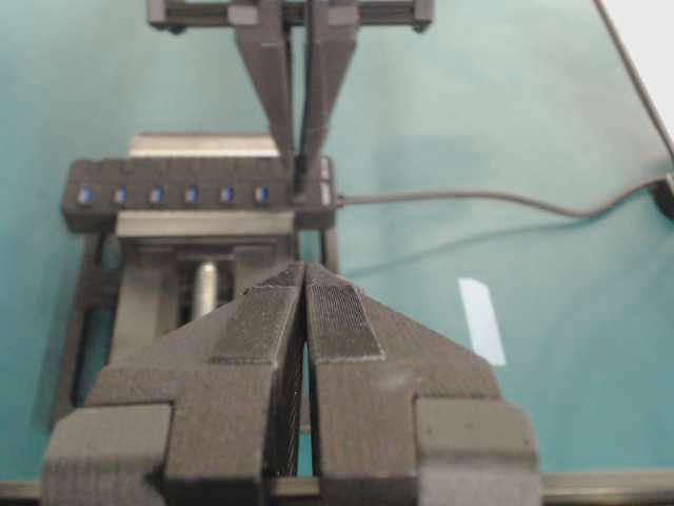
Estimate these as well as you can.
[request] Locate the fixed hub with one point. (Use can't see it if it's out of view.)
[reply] (191, 194)
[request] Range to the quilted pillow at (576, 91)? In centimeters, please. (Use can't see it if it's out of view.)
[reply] can't see it
